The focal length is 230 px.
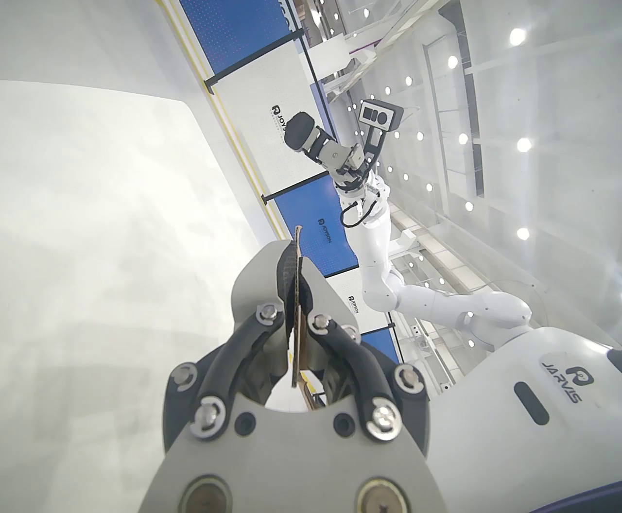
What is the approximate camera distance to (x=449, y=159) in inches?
193.92

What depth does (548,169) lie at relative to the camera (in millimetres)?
3091

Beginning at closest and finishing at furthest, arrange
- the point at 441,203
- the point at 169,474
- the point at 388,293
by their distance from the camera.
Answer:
the point at 169,474 < the point at 388,293 < the point at 441,203

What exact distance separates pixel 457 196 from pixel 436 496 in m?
6.321

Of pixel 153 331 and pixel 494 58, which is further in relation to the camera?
pixel 494 58

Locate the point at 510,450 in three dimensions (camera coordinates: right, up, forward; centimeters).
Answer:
(32.0, -28.3, 31.1)

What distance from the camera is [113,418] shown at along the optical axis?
0.197 metres

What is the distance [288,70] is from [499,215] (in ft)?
14.519

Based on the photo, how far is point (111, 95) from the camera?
0.313 m

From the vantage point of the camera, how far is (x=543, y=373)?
33.0 cm

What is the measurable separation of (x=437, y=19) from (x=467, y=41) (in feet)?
2.724

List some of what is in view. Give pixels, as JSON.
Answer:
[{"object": "carton", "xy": [302, 343]}]

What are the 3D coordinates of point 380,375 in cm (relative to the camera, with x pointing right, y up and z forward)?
(2.4, -3.4, 6.7)

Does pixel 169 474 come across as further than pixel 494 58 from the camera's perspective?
No

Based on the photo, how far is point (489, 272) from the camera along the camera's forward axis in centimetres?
477.6

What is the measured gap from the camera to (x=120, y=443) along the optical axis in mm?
193

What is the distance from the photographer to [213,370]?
0.221 feet

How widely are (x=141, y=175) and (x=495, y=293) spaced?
77.4cm
